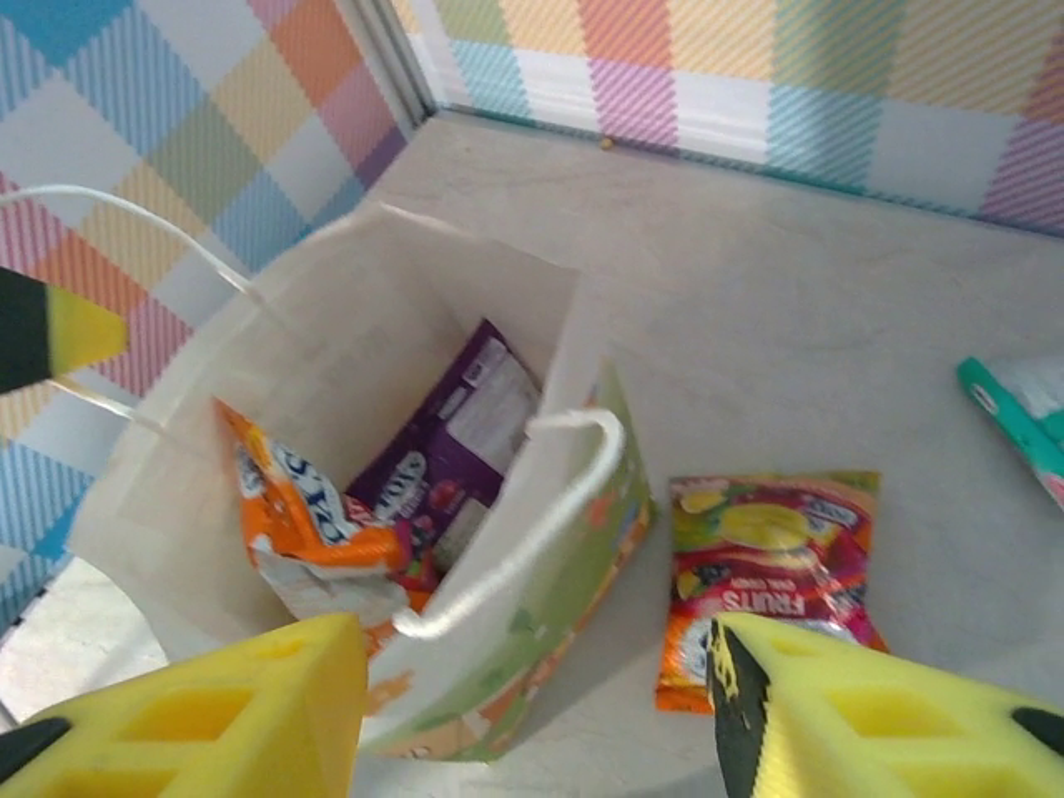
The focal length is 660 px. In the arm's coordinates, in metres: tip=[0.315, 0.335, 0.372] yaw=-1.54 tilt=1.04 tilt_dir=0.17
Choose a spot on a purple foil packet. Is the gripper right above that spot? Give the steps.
Purple foil packet: at (434, 482)
Spot straight below the gripper: (676, 769)
Offset right in the picture ≈ -0.103 m
Offset up in the picture ≈ 0.132 m
Picture right, in the arm's axes = (cos(yaw), sin(yaw)) = (cos(-1.54), sin(-1.54)) = (0.031, -1.000)
Picture up, in the arm's axes = (-sin(yaw), cos(yaw)) = (1.000, 0.031)
Move = offset right × picture right + offset up × picture up = -0.103 × (0.031, -1.000) + 0.132 × (1.000, 0.031) = (0.129, 0.107) m
Goal = tip + move = (0.315, 0.335) + (0.129, 0.107) = (0.444, 0.442) m
Length of the move = √(0.129² + 0.107²) = 0.168 m
Lined up (within 0.02 m)? 0.168 ≥ 0.02, so no
